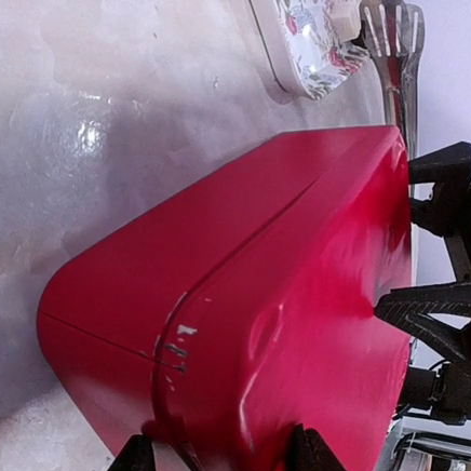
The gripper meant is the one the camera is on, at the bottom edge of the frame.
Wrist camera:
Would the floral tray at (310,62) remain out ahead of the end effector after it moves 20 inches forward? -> no
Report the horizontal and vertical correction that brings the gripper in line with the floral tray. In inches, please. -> 2.4 to the right; 4.1 up
